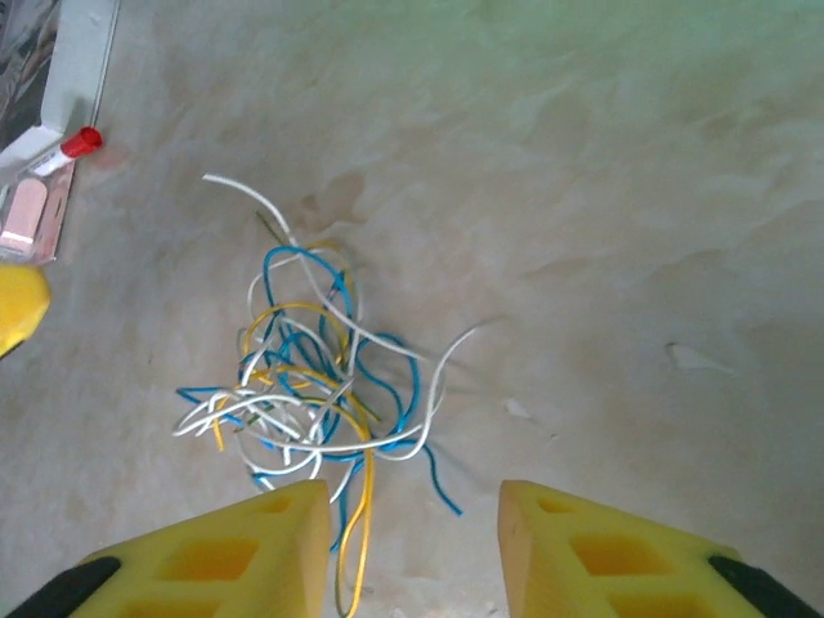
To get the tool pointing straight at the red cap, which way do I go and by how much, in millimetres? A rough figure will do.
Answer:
left: 257 mm / up: 23 mm
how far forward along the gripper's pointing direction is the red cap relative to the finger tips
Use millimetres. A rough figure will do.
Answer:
roughly 351 mm
